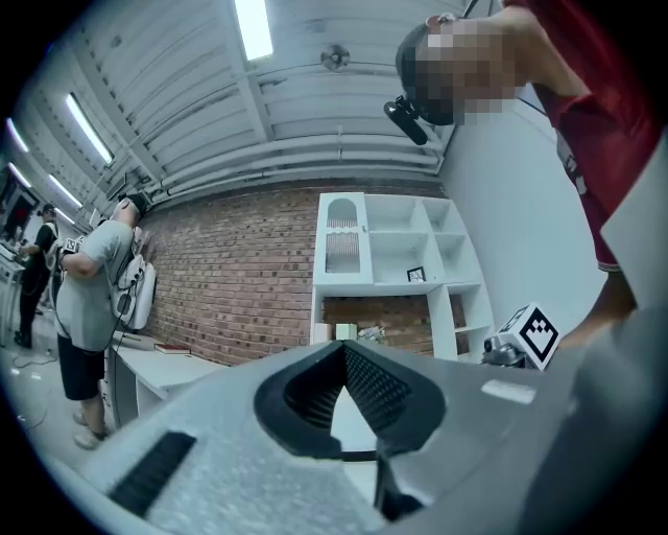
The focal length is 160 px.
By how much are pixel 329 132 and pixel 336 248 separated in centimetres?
128.4

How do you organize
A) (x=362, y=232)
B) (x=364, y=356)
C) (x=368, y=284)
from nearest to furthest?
(x=364, y=356)
(x=368, y=284)
(x=362, y=232)

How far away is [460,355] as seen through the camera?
0.78 meters

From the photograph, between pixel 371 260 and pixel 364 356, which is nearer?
pixel 364 356

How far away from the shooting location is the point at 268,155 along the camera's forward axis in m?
1.25

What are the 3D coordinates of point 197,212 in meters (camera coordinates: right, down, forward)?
(-1.595, -0.626, 1.422)

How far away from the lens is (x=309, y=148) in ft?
4.11

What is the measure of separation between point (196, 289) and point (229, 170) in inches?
46.70

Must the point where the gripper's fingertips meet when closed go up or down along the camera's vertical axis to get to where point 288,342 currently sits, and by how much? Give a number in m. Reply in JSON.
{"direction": "down", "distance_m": 0.418}

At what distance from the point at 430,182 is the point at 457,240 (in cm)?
97.0

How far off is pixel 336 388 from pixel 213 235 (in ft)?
5.56

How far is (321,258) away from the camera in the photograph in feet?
2.64

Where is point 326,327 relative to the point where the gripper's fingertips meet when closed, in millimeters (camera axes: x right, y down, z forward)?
(-54, 222, 577)

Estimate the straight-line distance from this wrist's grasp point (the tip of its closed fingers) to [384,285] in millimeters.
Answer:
701

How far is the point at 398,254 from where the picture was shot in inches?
40.28

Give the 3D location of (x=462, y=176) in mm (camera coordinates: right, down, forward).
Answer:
(1136, -817, 1075)

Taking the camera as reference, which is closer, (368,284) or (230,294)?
(368,284)

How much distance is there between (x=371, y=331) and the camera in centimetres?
82.1

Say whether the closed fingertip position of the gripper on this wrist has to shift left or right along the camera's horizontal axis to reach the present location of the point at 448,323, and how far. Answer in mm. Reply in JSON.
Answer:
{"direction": "right", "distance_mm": 574}

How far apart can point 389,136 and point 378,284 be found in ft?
4.40

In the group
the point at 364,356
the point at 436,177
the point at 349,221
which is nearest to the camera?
the point at 364,356

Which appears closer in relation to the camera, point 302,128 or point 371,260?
point 371,260

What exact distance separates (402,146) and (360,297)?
151.4 centimetres

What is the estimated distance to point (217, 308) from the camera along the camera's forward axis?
0.99 metres

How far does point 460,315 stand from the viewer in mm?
885

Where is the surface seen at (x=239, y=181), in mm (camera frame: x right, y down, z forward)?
(-1065, -944, 1455)

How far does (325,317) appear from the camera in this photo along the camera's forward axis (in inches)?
37.96
